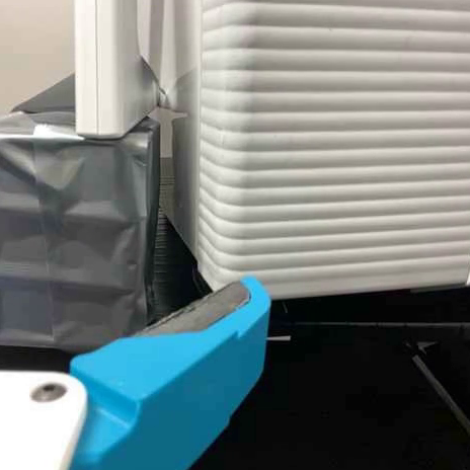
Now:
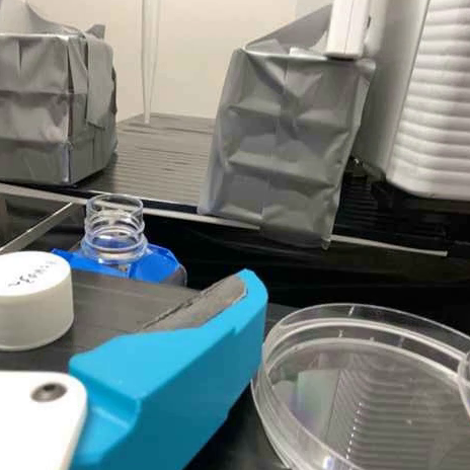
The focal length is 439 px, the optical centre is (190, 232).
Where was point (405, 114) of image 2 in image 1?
[201, 198]
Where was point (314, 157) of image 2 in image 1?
[100, 259]
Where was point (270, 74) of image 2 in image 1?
[14, 161]
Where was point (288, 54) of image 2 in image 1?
[32, 134]
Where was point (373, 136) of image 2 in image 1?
[184, 211]
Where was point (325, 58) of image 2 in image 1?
[81, 138]
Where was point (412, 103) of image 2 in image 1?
[205, 185]
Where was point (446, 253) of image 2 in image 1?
[289, 337]
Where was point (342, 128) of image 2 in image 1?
[126, 221]
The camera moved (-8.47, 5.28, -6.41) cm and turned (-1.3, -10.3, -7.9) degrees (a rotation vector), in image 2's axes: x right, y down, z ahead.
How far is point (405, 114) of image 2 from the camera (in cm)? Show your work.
Match in image 1: (201, 198)
Lens distortion: small
With the camera's turn undone = (201, 198) rotated by (1.3, 10.3, 7.9) degrees = (286, 195)
Shift in x = 286 - 405 = -119 px
Pixels from centre = 286 - 190 = 96 px
Depth = (focal length · move right - pixels from centre · move ahead) / shift = (439 · (-8.47) - 96 · (-6.41)) / (-119) = (-3718.33 - (-615.36)) / (-119) = -3102.97 / (-119) = 26.1 cm
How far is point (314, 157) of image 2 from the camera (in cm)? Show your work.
Match in image 1: (100, 259)
Lens distortion: small
With the camera's turn undone = (100, 259) rotated by (1.3, 10.3, 7.9) degrees = (178, 242)
Shift in x = 178 - 314 = -136 px
Pixels from centre = 178 - 190 = -12 px
Depth = (focal length · move right - pixels from centre · move ahead) / shift = (439 · (-8.47) - (-12) · (-6.41)) / (-136) = (-3718.33 - 76.92) / (-136) = -3795.25 / (-136) = 27.9 cm
